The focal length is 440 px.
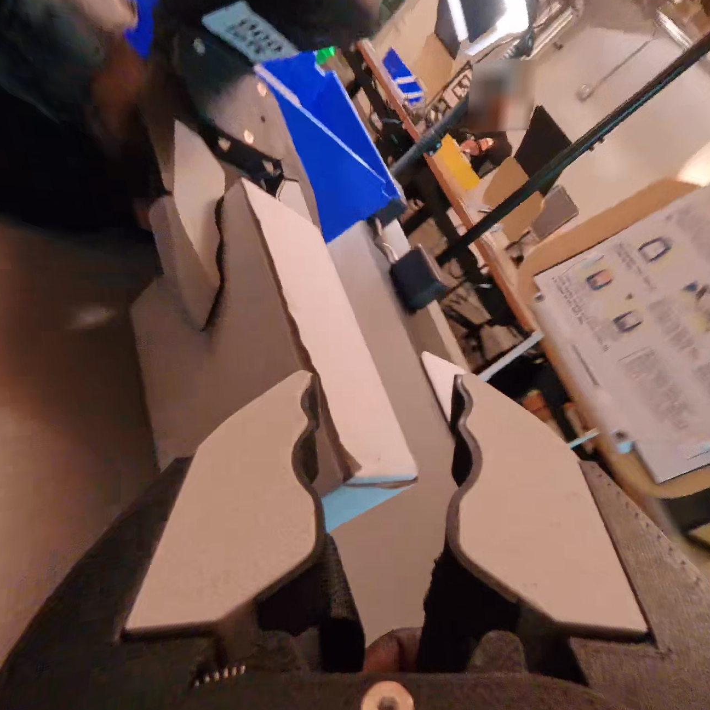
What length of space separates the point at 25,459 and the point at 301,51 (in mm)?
230

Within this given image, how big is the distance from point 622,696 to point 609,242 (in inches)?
23.38

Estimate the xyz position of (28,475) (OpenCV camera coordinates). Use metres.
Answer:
(-0.127, 0.049, 0.178)

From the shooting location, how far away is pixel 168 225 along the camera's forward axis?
0.668ft

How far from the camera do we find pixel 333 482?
150 millimetres

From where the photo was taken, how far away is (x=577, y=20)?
5.241 metres

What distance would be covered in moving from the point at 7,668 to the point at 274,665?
0.035 metres

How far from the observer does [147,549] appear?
0.072 meters

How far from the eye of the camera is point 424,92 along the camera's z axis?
2.895 m

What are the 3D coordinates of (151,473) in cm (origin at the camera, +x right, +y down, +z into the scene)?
(-9.7, 6.0, 21.6)

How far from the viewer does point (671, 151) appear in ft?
14.116

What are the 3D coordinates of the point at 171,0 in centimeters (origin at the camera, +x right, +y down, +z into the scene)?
(-8.7, -16.7, 24.3)

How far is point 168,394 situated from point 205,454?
0.144 metres

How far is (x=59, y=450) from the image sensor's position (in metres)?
0.192

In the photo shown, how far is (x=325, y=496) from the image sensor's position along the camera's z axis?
0.495 feet

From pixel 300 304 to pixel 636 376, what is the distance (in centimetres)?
43.8

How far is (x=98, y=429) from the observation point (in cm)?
21.0
